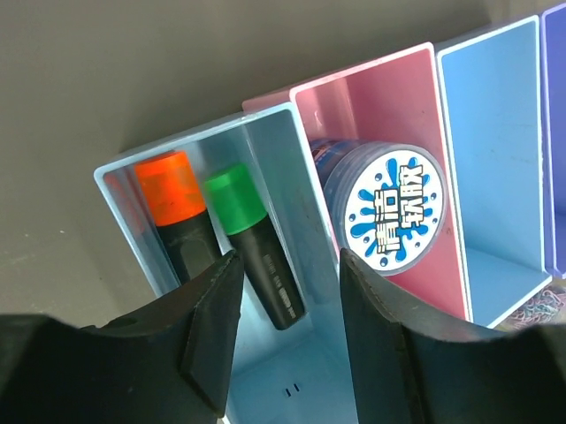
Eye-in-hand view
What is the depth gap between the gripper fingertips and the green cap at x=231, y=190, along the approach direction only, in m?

0.045 meters

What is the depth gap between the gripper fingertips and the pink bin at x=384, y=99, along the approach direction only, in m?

0.088 meters

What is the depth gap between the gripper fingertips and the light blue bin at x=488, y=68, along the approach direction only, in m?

0.118 meters

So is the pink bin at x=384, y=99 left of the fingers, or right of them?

Right

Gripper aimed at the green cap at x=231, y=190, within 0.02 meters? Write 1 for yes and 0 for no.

0

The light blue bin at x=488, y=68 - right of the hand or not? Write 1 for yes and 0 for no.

1

